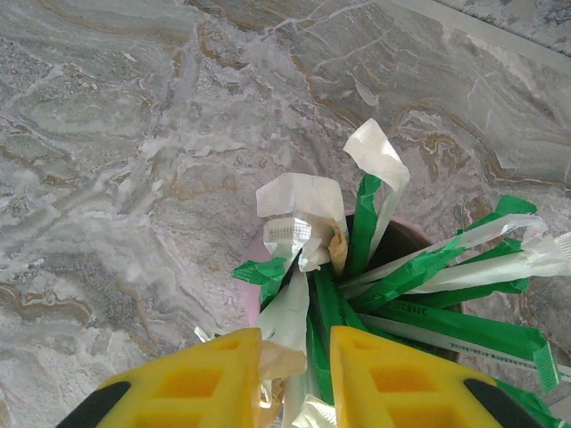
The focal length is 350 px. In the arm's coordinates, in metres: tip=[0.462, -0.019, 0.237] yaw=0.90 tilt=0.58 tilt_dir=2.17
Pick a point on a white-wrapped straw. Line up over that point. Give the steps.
White-wrapped straw: at (287, 325)
Spot straight below the gripper: (287, 335)
Offset right in the image: about 0.002 m
Offset up in the image: about 0.001 m
Image right, in the arm's axes = (cos(yaw), sin(yaw)) = (cos(0.90), sin(0.90)) = (0.622, 0.783)
Image up, in the arm's axes = (-sin(yaw), cos(yaw)) = (-0.783, 0.622)
Move = offset right * image right + offset up * image up = 0.002 * (0.622, 0.783) + 0.001 * (-0.783, 0.622) = (0.000, 0.002) m
Target = tip + move = (0.462, -0.019) + (0.000, 0.002) = (0.462, -0.017) m
Distance to move = sqrt(0.000^2 + 0.002^2) = 0.002 m
Lined up already (within 0.02 m)? 0.002 < 0.02, so yes
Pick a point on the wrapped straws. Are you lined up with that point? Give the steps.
Wrapped straws: at (419, 268)
Spot straight below the gripper: (287, 335)
Offset right in the image: about 0.049 m
Offset up in the image: about 0.019 m
Image right, in the arm's axes = (cos(yaw), sin(yaw)) = (cos(0.90), sin(0.90)) = (0.622, 0.783)
Image up, in the arm's axes = (-sin(yaw), cos(yaw)) = (-0.783, 0.622)
Move = offset right * image right + offset up * image up = 0.049 * (0.622, 0.783) + 0.019 * (-0.783, 0.622) = (0.016, 0.050) m
Target = tip + move = (0.462, -0.019) + (0.016, 0.050) = (0.478, 0.031) m
Distance to move = sqrt(0.016^2 + 0.050^2) = 0.052 m
Lined up (within 0.02 m)? 0.052 >= 0.02, so no
